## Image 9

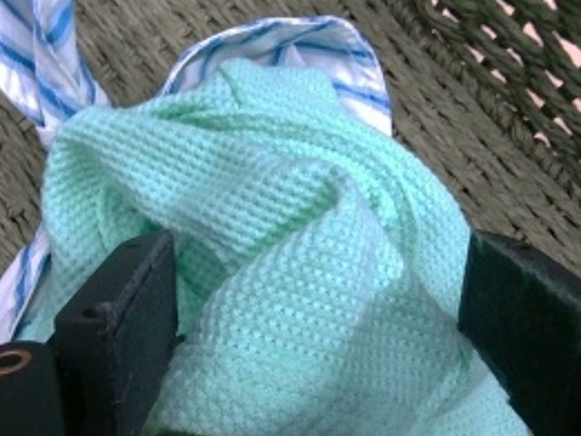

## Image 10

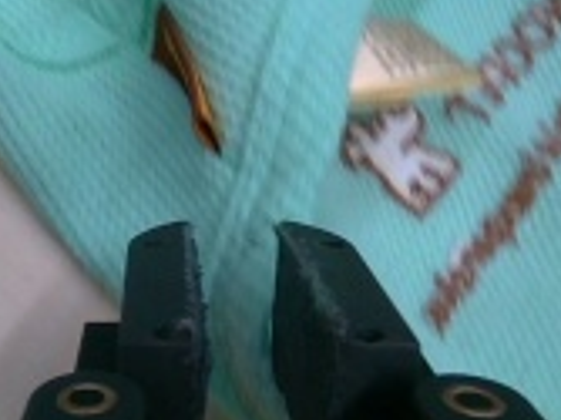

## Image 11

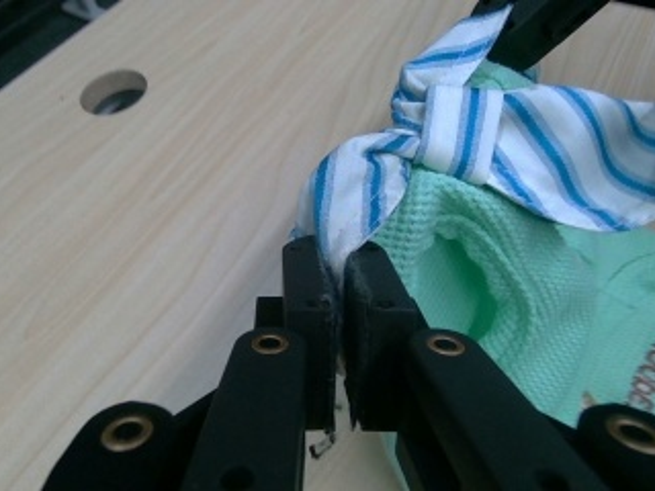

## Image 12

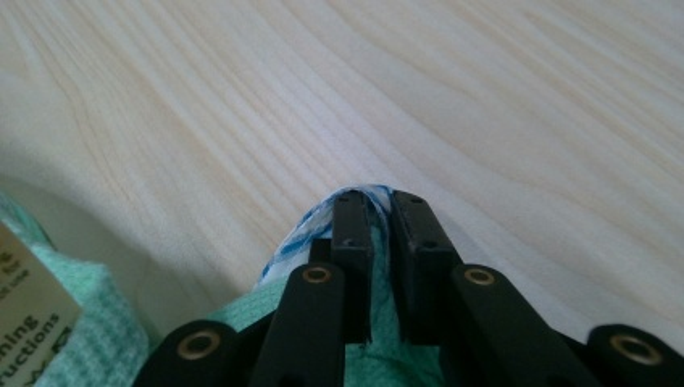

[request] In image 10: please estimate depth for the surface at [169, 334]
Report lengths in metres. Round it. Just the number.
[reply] 0.07
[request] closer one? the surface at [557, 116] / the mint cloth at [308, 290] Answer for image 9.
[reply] mint cloth at [308, 290]
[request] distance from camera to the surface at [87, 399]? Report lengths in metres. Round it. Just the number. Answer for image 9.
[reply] 0.06
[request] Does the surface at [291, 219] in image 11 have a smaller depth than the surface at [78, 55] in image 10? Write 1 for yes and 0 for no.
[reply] 0
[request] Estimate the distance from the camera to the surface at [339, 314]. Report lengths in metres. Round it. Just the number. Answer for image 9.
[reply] 0.08
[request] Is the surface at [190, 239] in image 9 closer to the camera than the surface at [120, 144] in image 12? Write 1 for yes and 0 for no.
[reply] 1
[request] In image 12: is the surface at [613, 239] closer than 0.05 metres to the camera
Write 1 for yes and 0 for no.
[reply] 0
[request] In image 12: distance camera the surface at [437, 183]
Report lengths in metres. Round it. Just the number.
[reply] 0.12
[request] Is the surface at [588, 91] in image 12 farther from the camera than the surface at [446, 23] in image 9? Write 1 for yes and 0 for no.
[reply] 0
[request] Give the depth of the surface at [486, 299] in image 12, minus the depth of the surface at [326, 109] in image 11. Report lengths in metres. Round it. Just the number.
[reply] -0.23
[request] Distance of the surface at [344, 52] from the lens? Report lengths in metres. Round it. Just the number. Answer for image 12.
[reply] 0.14
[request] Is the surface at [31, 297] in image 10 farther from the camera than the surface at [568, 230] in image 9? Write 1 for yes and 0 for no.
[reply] 0
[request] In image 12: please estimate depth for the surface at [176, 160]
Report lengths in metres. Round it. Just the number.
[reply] 0.12
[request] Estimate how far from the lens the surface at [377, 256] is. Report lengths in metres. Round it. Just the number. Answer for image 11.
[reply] 0.09
